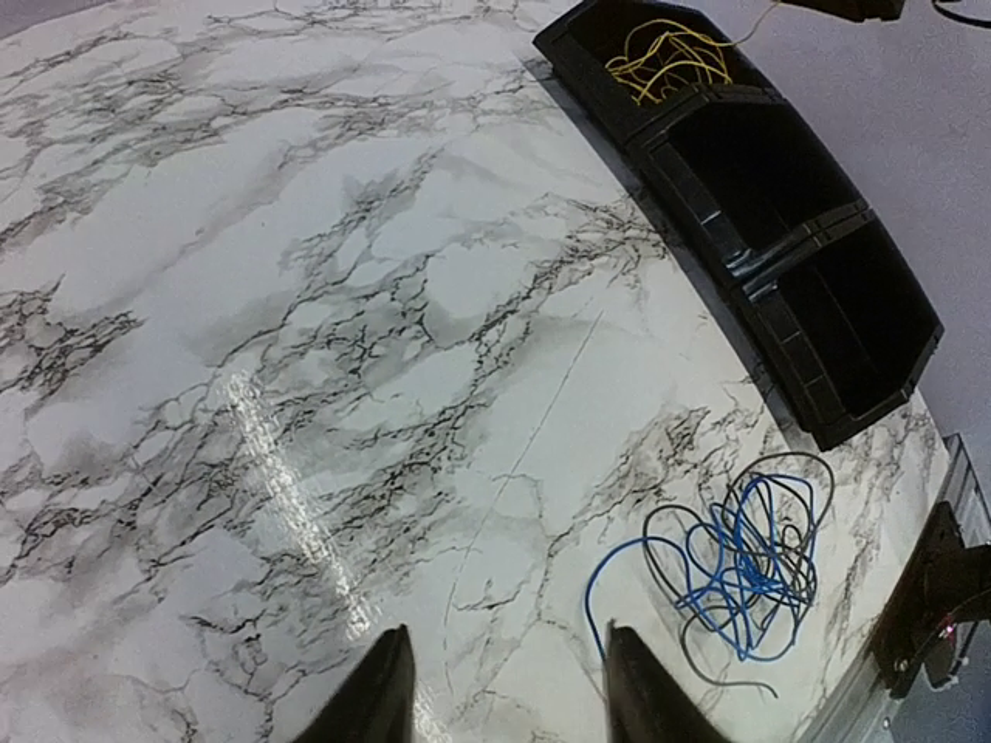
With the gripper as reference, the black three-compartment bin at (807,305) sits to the right.
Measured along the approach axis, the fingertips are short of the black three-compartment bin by 12 in.
